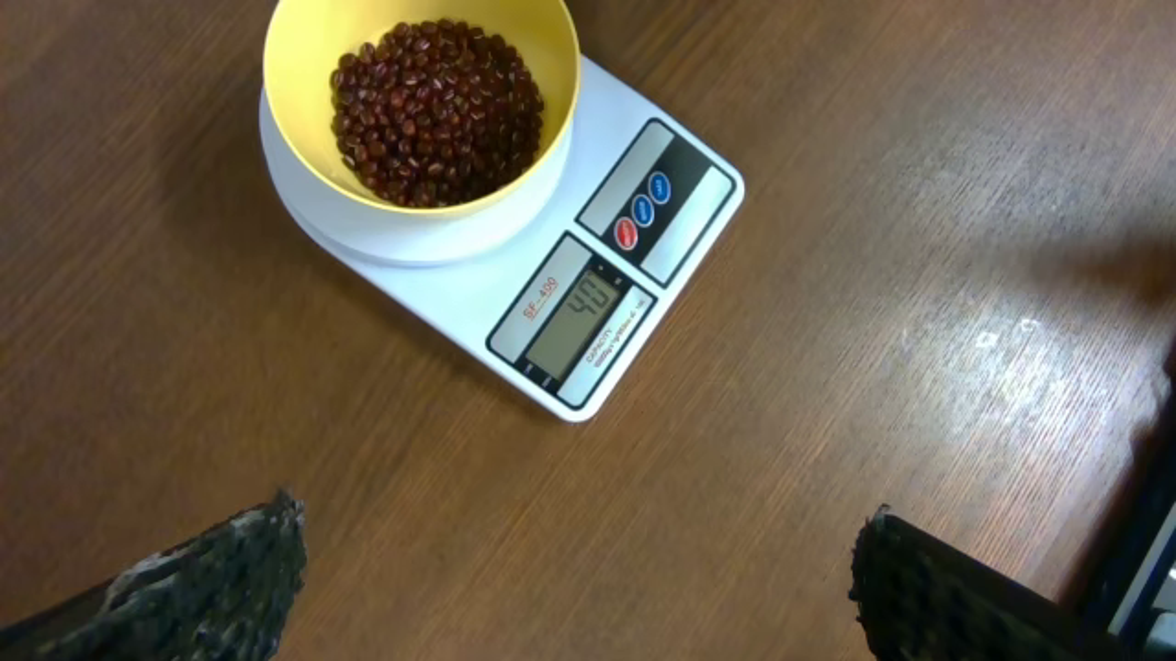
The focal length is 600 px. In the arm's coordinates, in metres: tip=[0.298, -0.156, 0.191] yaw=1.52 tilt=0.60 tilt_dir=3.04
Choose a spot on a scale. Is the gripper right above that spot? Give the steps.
Scale: pixel (607, 276)
Going straight down, the gripper lands at: (571, 459)
Gap right in the image ≈ 0.016 m
Gap up in the image ≈ 0.088 m
Image right, in the arm's axes = (cos(yaw), sin(yaw)) = (cos(1.52), sin(1.52)) = (0.051, 0.999)
Image up, in the arm's axes = (-sin(yaw), cos(yaw)) = (-0.999, 0.051)
Move = gap right × image right + gap up × image up = 0.016 × (0.051, 0.999) + 0.088 × (-0.999, 0.051) = (-0.087, 0.020) m
Goal = tip + move = (0.298, -0.156) + (-0.087, 0.020) = (0.211, -0.136) m
Distance to move = √((-0.087)² + 0.020²) = 0.089 m
Lined up (within 0.02 m)? 0.089 ≥ 0.02, so no
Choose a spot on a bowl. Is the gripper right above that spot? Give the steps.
Bowl: pixel (421, 112)
Going straight down, the gripper lands at: (571, 459)
Gap right in the image ≈ -0.067 m
Gap up in the image ≈ 0.150 m
Image right, in the arm's axes = (cos(yaw), sin(yaw)) = (cos(1.52), sin(1.52)) = (0.051, 0.999)
Image up, in the arm's axes = (-sin(yaw), cos(yaw)) = (-0.999, 0.051)
Move = gap right × image right + gap up × image up = -0.067 × (0.051, 0.999) + 0.150 × (-0.999, 0.051) = (-0.153, -0.059) m
Goal = tip + move = (0.298, -0.156) + (-0.153, -0.059) = (0.145, -0.215) m
Distance to move = √((-0.153)² + (-0.059)²) = 0.164 m
Lined up (within 0.02 m)? 0.164 ≥ 0.02, so no
